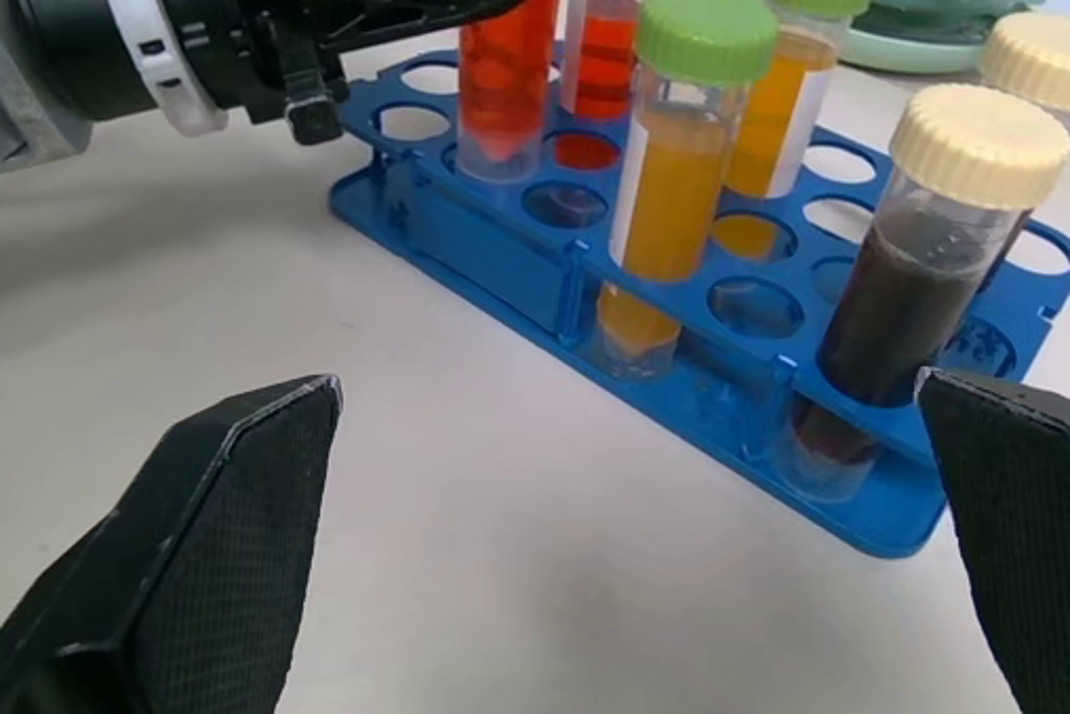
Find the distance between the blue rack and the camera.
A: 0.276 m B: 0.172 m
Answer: A
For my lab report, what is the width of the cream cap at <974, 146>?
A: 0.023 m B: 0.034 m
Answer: B
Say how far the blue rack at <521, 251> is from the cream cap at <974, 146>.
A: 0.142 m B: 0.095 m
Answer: A
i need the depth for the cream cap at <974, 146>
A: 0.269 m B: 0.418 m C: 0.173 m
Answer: C
